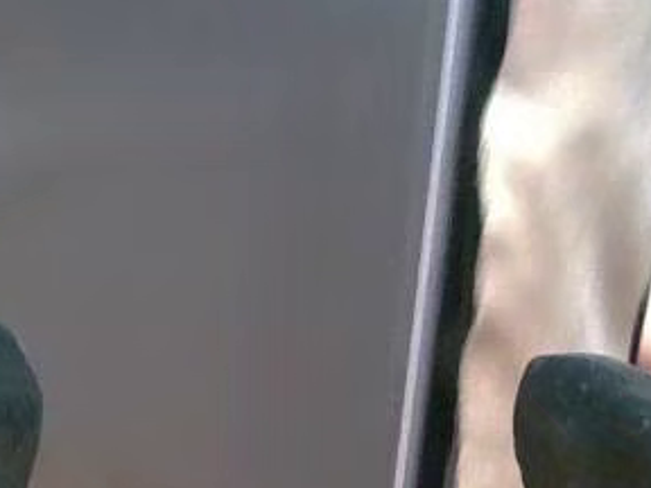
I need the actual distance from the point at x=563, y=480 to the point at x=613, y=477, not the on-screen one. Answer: roughly 0.4 in
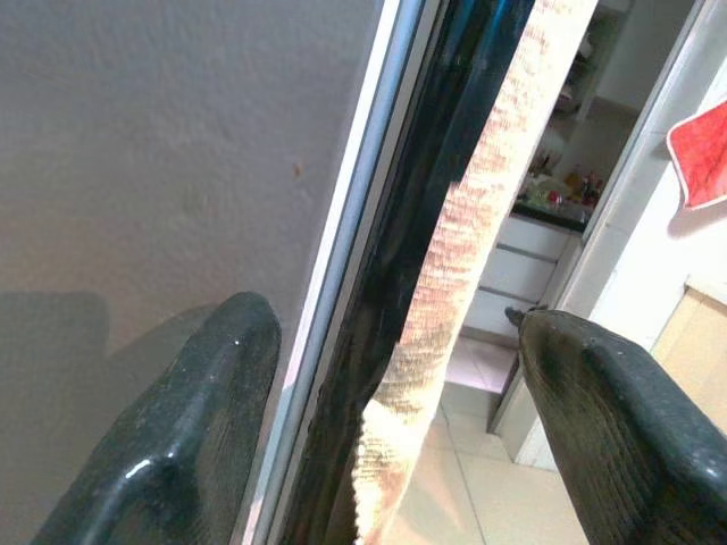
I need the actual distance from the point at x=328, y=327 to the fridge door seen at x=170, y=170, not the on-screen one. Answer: roughly 2.0 in
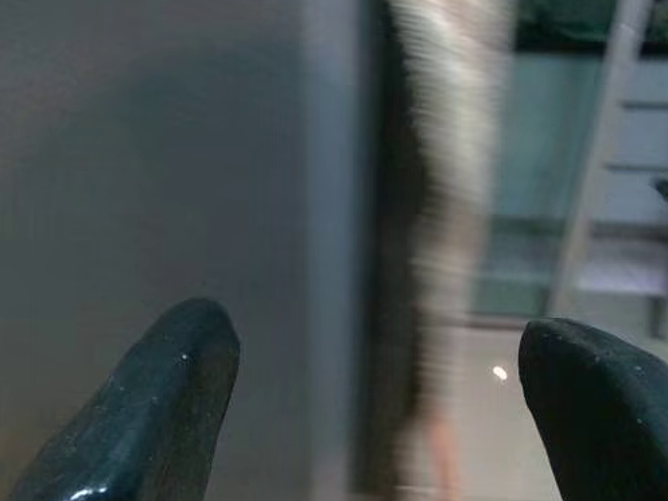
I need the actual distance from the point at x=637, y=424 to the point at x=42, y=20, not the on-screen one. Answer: roughly 7.8 in
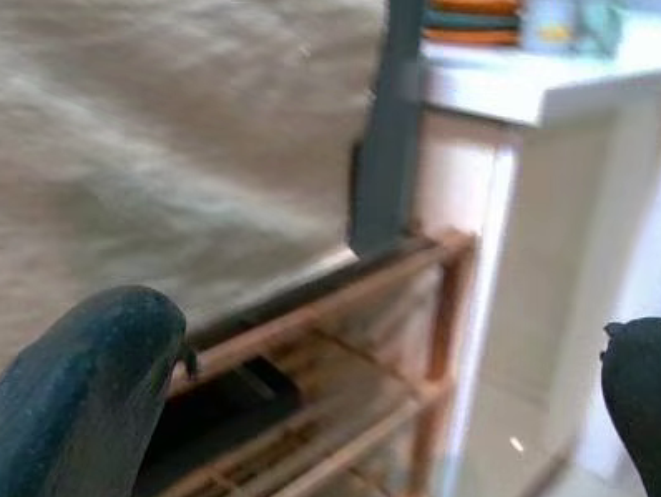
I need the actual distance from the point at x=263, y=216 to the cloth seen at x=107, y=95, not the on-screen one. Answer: roughly 5.8 in
